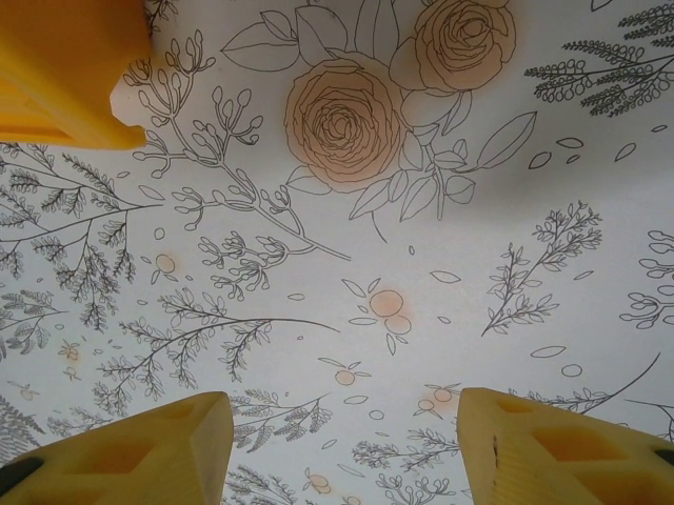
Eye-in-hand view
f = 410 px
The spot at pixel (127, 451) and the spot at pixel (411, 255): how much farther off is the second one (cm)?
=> 7.0 cm
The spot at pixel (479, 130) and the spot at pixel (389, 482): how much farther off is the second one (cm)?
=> 7.5 cm
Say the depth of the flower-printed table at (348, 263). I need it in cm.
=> 15.0 cm
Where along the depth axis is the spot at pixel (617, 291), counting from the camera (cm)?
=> 12.8 cm
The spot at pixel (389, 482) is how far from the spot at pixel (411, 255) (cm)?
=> 12.1 cm
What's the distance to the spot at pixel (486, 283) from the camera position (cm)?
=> 13.9 cm
